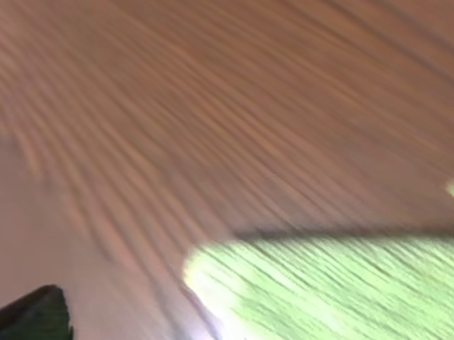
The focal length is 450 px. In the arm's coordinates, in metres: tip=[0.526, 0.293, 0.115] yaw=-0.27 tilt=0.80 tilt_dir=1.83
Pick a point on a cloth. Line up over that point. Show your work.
Cloth: at (362, 307)
Going straight down, the gripper lands at: (397, 289)
Gap right in the image: about -0.017 m
Gap up in the image: about -0.009 m
Image right, in the arm's axes = (cos(yaw), sin(yaw)) = (cos(-0.27), sin(-0.27)) = (0.964, -0.267)
Image up, in the arm's axes = (-sin(yaw), cos(yaw)) = (0.267, 0.964)
Move = gap right * image right + gap up * image up = -0.017 * (0.964, -0.267) + (-0.009) * (0.267, 0.964) = (-0.019, -0.004) m
Target = tip + move = (0.526, 0.293) + (-0.019, -0.004) = (0.507, 0.289) m
Length of the move = sqrt((-0.019)^2 + (-0.004)^2) = 0.019 m
Already lined up (within 0.02 m)? 0.019 < 0.02, so yes
